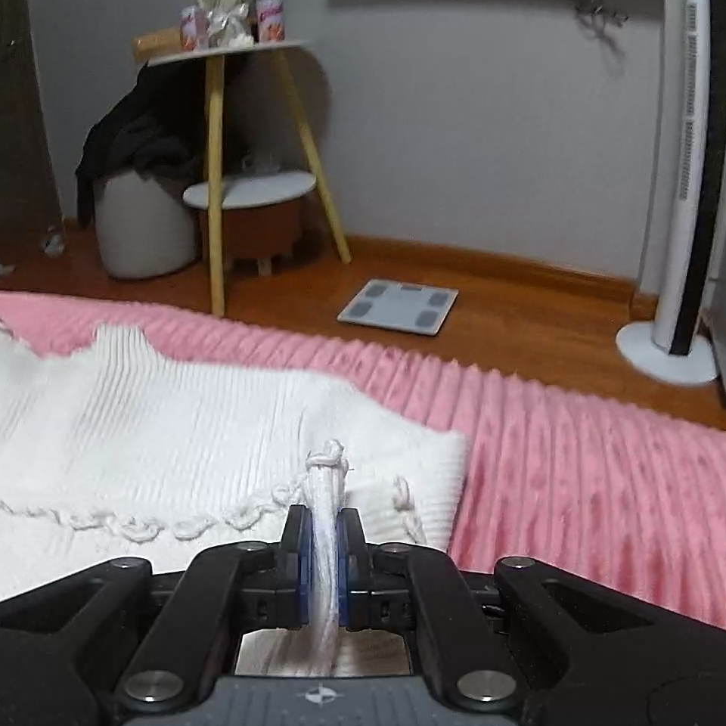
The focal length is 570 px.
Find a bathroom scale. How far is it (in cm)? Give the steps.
Pixel: (398, 306)
Endpoints: (351, 300), (448, 314)
Span in pixels = sqrt((448 - 351)**2 + (314 - 300)**2) = 98 px
True span ~ 26.1 cm
Distance from the camera = focal length * true span / span in pixels = 570 * 26.1 / 98 = 151.8 cm
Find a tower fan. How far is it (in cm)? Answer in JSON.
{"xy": [691, 142], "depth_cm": 90.6}
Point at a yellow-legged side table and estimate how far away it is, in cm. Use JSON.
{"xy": [215, 154], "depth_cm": 132.7}
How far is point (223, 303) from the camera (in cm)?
152.4
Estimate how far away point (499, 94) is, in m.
1.302
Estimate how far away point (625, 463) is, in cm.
22.8
